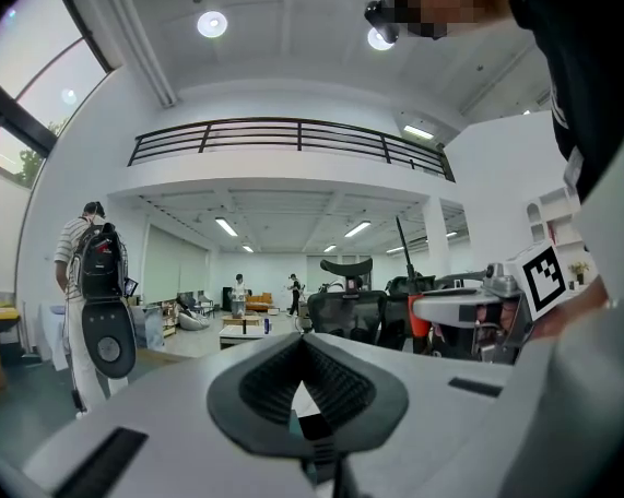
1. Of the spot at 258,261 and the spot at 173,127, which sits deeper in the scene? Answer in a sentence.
My answer is the spot at 258,261.
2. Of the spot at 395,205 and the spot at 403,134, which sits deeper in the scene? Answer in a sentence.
The spot at 403,134 is further.
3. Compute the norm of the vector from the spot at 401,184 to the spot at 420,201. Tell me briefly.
Somewhere around 0.79m.
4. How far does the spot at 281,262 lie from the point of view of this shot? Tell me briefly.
Looks like 6.83m.
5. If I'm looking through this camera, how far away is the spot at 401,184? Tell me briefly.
About 2.42m.
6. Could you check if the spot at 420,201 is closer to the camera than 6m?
Yes
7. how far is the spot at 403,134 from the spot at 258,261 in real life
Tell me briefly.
7.29m or so.
